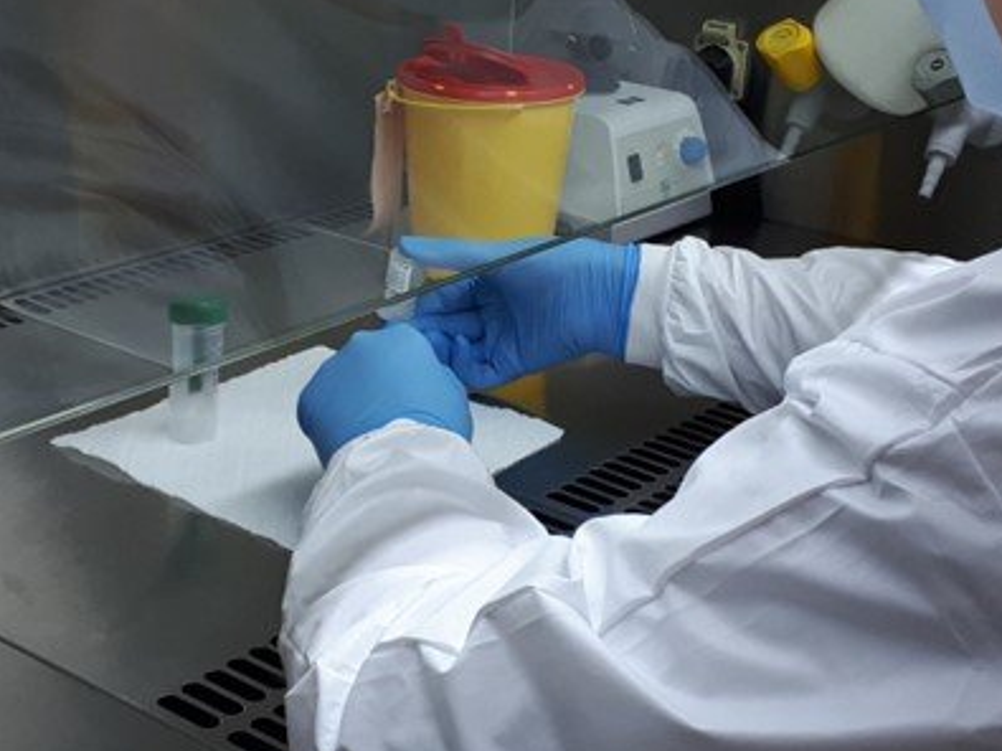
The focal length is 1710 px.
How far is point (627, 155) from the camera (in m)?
1.397
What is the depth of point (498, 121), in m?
1.280
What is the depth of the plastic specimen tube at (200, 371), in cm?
107.6
